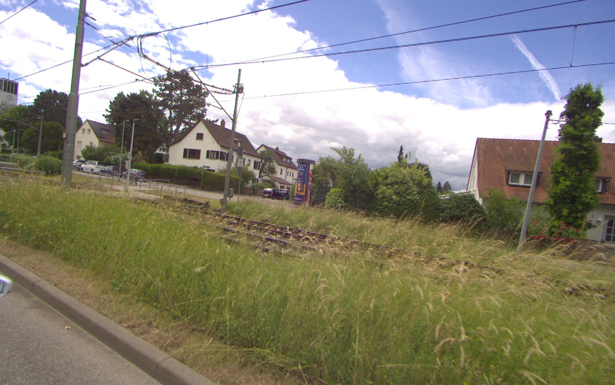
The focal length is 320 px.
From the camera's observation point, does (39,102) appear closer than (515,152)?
No

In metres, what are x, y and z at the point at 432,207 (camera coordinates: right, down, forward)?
(7.71, 0.35, 19.72)

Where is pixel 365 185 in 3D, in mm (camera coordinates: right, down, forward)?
(3894, -1009, 21795)

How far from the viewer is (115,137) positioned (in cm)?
6308

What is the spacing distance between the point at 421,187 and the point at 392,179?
1.90 metres

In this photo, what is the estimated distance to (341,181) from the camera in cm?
2731

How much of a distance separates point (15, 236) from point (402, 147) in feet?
215

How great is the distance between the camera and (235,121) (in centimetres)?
1922

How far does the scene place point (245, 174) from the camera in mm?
44218

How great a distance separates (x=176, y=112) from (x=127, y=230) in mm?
69871

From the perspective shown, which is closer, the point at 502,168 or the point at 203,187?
the point at 502,168

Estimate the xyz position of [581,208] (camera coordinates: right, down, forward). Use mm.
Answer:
(14036, 375, 16286)

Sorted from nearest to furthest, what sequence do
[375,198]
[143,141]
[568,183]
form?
[568,183] < [375,198] < [143,141]

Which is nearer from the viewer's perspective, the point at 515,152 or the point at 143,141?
the point at 515,152

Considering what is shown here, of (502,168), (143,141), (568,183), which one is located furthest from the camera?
(143,141)

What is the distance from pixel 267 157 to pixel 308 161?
35272 millimetres

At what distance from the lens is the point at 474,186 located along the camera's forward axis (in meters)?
30.4

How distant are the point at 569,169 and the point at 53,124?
85510mm

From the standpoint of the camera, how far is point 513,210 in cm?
1759

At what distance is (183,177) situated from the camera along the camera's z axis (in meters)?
40.0

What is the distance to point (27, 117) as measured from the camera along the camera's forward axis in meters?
71.3

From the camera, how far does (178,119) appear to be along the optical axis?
69087 millimetres

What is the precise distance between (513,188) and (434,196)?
958 centimetres
